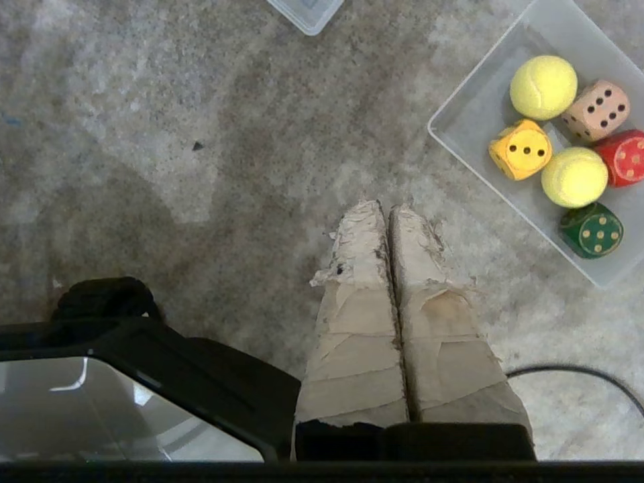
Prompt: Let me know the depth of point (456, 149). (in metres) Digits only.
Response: 0.492

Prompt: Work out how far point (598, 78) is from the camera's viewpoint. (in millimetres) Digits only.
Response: 423

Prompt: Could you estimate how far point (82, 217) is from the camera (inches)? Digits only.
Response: 22.5

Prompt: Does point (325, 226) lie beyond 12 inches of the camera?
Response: yes

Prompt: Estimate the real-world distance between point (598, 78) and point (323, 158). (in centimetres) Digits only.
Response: 30.5

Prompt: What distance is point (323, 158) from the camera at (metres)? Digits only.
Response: 0.516

